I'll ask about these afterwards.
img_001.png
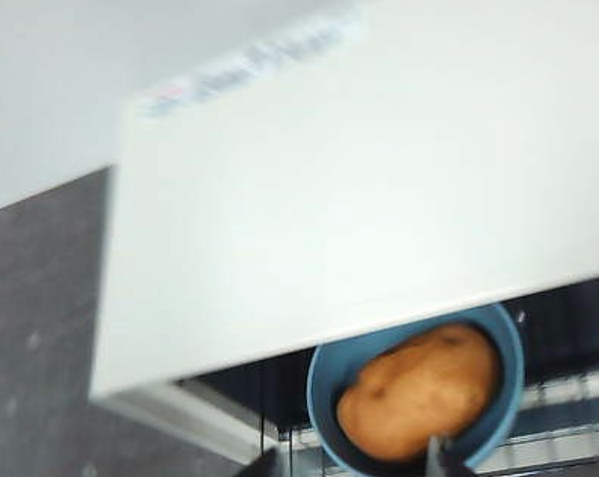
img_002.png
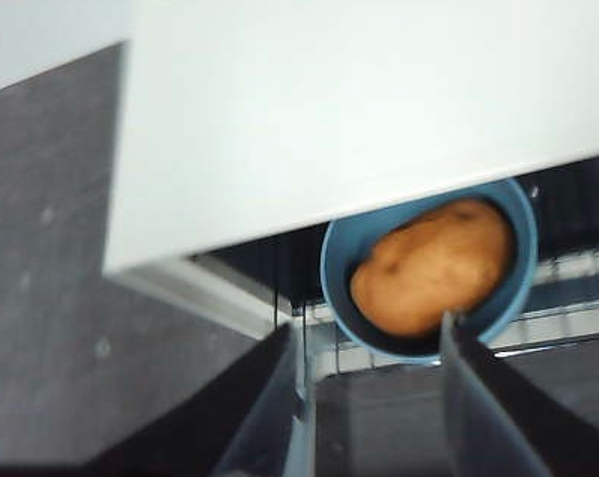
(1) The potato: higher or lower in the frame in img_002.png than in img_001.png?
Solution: higher
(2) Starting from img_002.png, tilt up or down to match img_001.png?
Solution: up
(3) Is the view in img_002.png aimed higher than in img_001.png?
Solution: no
